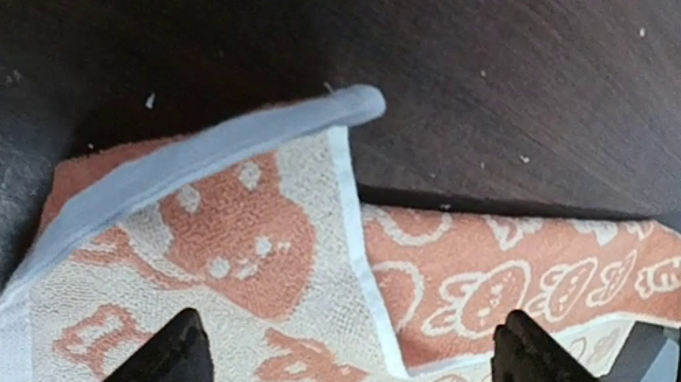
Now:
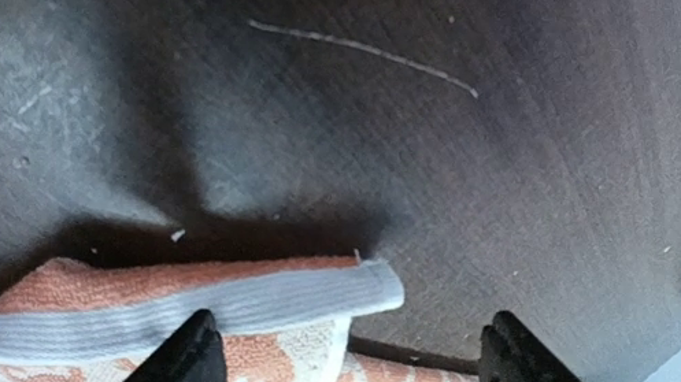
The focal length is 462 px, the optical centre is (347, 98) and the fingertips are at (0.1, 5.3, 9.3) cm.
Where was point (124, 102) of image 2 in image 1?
out of view
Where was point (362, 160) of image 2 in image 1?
out of view
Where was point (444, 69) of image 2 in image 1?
out of view
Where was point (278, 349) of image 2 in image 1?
[284, 198]
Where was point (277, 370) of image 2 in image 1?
[293, 222]
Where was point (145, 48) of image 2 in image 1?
out of view
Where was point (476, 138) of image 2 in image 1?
out of view
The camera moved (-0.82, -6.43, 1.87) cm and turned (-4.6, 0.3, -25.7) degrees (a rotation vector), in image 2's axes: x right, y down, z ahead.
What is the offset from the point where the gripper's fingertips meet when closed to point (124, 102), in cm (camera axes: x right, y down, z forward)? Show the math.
Match in image 1: out of view, so can't triangulate
Estimated depth ≈ 8.0 cm
Right of the camera ≈ -4.2 cm
Down from the camera ≈ 0.1 cm
Offset = (right, down, depth) − fingertips = (-4.2, 0.1, 8.0) − (0.1, 5.3, 9.3) = (-4.3, -5.2, -1.3) cm
Between the fingers? no
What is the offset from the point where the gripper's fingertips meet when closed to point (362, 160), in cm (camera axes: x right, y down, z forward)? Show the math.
Match in image 1: out of view, so can't triangulate
Estimated depth ≈ 10.4 cm
Right of the camera = (x − centre x) × depth / focal length = (362 − 347) × 10.4 / 462 = 0.3 cm
Down from the camera = (y − centre y) × depth / focal length = (160 − 98) × 10.4 / 462 = 1.4 cm
Offset = (right, down, depth) − fingertips = (0.3, 1.4, 10.4) − (0.1, 5.3, 9.3) = (0.2, -3.9, 1.1) cm
Between the fingers? no
